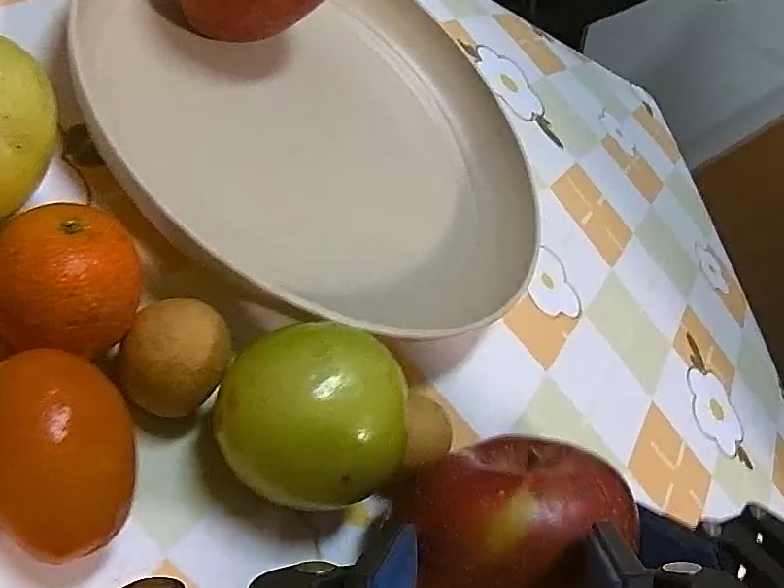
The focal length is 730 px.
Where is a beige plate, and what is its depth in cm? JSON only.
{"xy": [343, 162], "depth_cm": 25.0}
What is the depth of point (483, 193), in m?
0.294
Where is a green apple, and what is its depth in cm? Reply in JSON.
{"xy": [310, 403], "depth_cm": 15.3}
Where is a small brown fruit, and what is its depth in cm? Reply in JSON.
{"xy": [175, 355], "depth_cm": 15.2}
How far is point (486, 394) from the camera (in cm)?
26.0
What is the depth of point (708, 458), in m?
0.367
